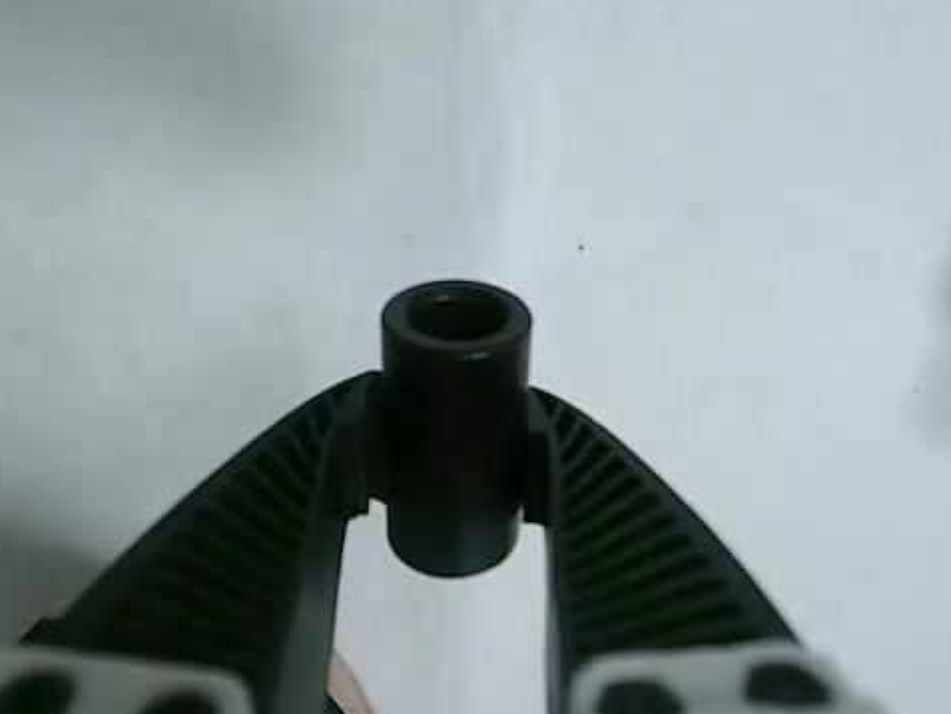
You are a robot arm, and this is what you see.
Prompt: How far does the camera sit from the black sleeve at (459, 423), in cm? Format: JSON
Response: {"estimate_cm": 12.4}

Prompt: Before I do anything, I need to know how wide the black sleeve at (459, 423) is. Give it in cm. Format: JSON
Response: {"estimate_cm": 2.2}

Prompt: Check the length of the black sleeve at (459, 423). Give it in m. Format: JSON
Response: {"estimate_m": 0.045}

